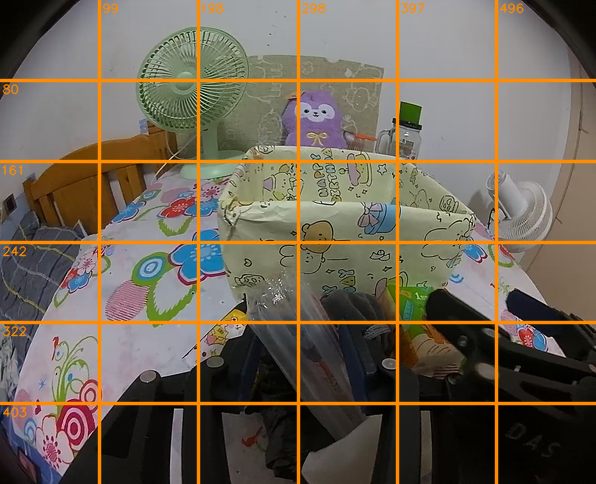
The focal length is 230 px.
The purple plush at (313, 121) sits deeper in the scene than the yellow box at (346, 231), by 29.1 centimeters.
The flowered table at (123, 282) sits 20.0 centimeters from the camera.
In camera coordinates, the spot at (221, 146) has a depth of 54.8 centimeters.
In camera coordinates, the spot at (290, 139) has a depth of 44.9 centimeters.
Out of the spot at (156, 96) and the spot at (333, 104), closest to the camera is the spot at (156, 96).
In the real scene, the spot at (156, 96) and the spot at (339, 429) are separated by 49.9 centimeters, point to point.
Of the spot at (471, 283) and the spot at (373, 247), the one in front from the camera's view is the spot at (373, 247).
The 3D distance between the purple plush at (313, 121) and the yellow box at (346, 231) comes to 40.5 centimeters.
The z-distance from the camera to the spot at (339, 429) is 8.9 centimeters.
